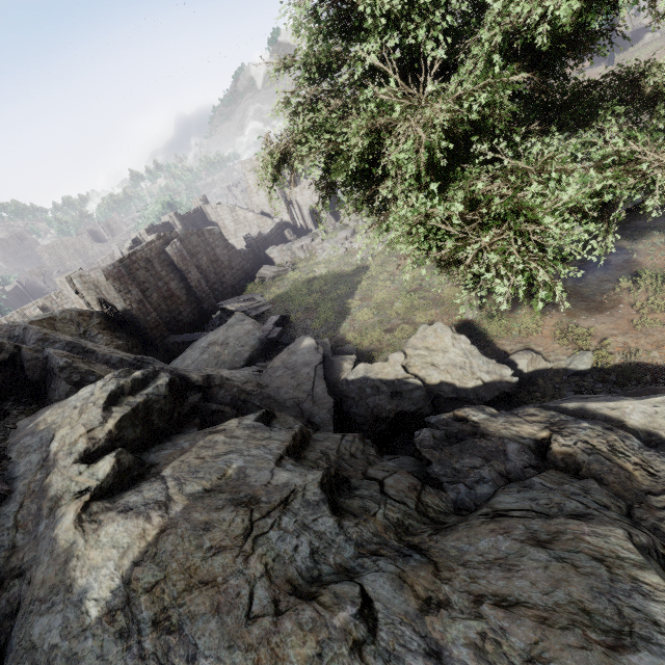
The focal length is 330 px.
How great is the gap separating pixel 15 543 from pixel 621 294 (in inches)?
657

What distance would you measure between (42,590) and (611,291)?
16.3m

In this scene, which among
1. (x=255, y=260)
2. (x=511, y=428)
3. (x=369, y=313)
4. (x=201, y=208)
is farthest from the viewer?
(x=201, y=208)

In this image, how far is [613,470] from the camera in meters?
4.35

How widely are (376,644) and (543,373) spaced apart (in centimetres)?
1008

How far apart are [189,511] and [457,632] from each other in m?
2.95

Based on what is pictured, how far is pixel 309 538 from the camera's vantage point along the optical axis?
3441 mm

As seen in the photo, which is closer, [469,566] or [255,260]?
[469,566]

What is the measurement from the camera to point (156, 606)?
3137 millimetres

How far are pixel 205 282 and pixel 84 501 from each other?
83.3ft

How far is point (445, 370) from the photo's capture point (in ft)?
31.8

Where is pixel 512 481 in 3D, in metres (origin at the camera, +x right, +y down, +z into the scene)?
(2.45, 2.02, 4.52)

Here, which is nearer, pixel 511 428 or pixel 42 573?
pixel 42 573

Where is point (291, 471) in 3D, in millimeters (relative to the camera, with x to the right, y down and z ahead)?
(-539, 1822, 4367)

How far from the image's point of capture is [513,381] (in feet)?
29.5

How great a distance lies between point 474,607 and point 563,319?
472 inches

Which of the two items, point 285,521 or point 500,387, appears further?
point 500,387

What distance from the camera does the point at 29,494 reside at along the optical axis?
17.2 ft

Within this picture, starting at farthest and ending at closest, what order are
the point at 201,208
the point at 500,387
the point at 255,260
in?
the point at 201,208 → the point at 255,260 → the point at 500,387

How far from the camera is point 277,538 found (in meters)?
3.40

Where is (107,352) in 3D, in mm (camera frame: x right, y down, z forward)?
(-8108, 730, 11984)

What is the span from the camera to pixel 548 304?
42.0 ft

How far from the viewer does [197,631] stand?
2.85 m
